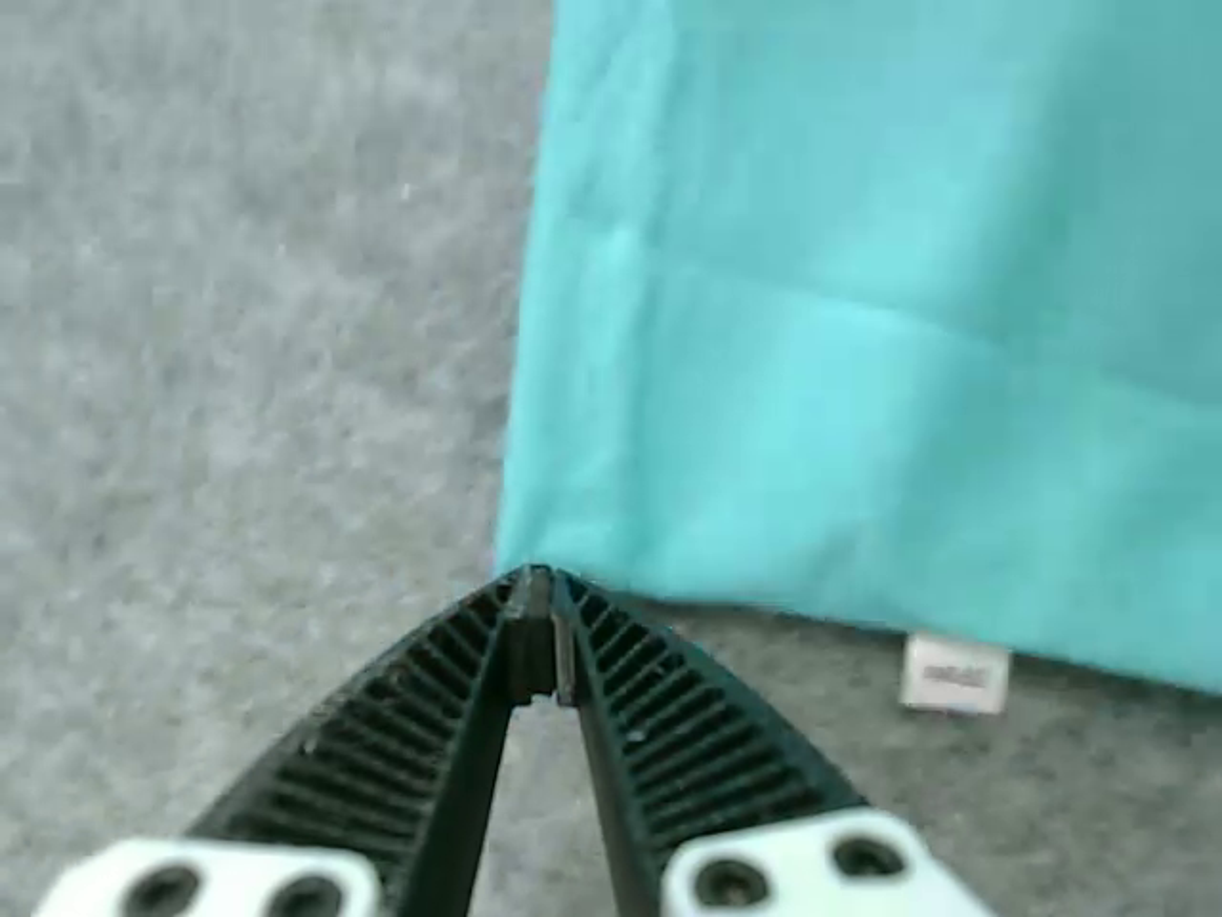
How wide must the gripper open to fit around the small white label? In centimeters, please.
1.5 cm.
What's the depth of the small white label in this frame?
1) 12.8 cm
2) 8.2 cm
1)
